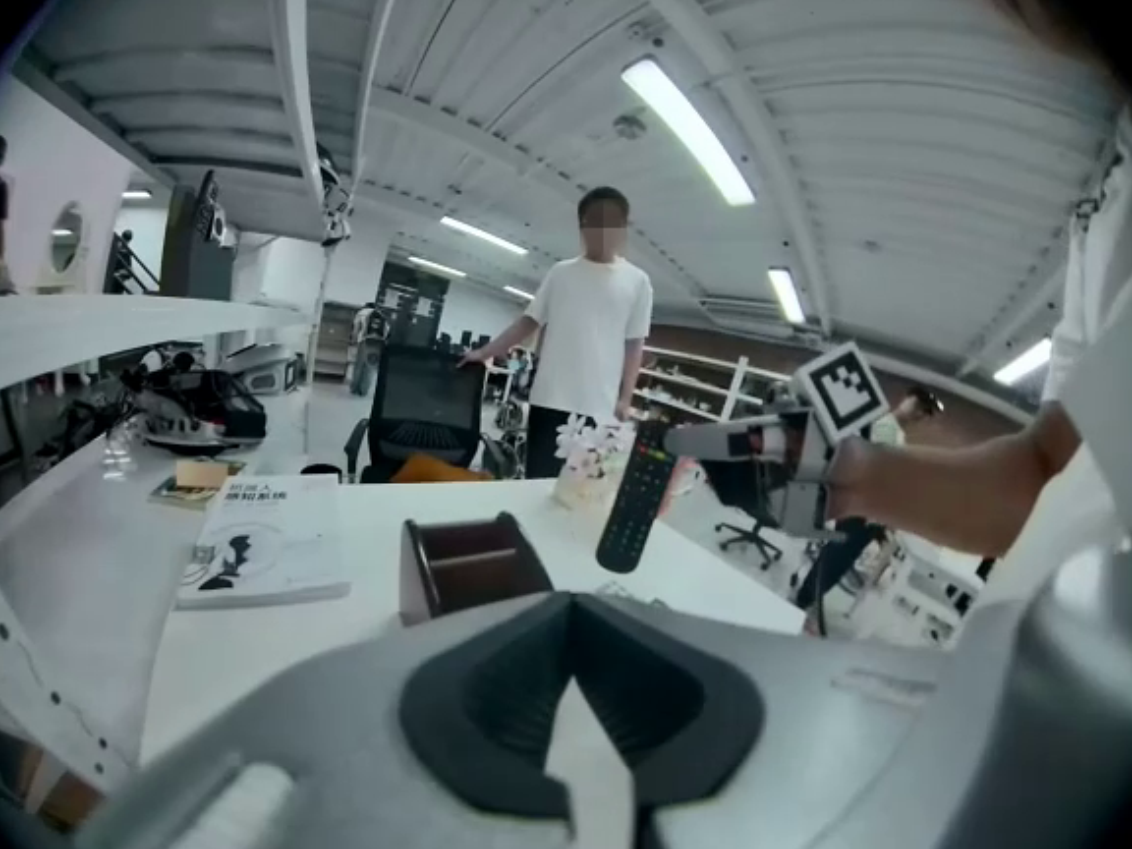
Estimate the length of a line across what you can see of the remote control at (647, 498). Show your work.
Actual span ≈ 4.5 cm
Endpoints: (618, 489), (663, 504)
Apparent span = √((663 - 618)² + (504 - 489)²) = 47 px
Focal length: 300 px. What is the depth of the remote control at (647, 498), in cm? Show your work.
Distance = focal length · actual span / apparent span = 300 · 4.5 / 47 = 28.7 cm
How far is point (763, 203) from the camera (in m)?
1.728
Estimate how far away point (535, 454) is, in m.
1.288
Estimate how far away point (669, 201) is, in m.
2.253
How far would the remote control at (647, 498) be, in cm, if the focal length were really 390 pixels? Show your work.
Distance = focal length · actual span / apparent span = 390 · 4.5 / 47 = 37.3 cm
